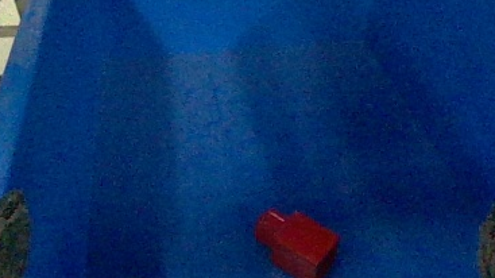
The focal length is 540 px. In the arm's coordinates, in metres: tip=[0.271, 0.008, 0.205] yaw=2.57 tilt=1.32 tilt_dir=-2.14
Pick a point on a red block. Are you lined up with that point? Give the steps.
Red block: pixel (300, 243)
Spot straight below the gripper: below the image
Gap right in the image ≈ 0.054 m
Gap up in the image ≈ 0.139 m
Image right, in the arm's axes = (cos(yaw), sin(yaw)) = (cos(2.57), sin(2.57)) = (-0.841, 0.541)
Image up, in the arm's axes = (-sin(yaw), cos(yaw)) = (-0.541, -0.841)
Move = gap right · image right + gap up · image up = 0.054 · (-0.841, 0.541) + 0.139 · (-0.541, -0.841) = (-0.121, -0.088) m
Goal = tip + move = (0.271, 0.008) + (-0.121, -0.088) = (0.150, -0.080) m
Distance to move = √((-0.121)² + (-0.088)²) = 0.150 m
Lined up (within 0.02 m)? 0.150 ≥ 0.02, so no
